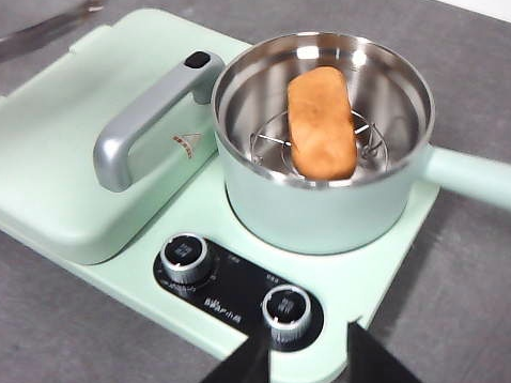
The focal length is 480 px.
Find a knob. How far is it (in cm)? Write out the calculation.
Pixel: (288, 301)
Edges: (286, 285), (286, 341)
Size in the image = 341 - 285 = 56 px
Real size ≈ 3.8 cm
Depth = focal length · real size / size in the image = 480 · 3.8 / 56 = 32.6 cm
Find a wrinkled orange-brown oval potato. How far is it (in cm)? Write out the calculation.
Pixel: (321, 119)
Edges: (290, 126), (352, 120)
Size in the image = √((352 - 290)² + (126 - 120)²) = 62 px
Real size ≈ 4.4 cm
Depth = focal length · real size / size in the image = 480 · 4.4 / 62 = 34.1 cm
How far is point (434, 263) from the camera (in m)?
0.429
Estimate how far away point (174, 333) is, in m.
0.351
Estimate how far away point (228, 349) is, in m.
0.322
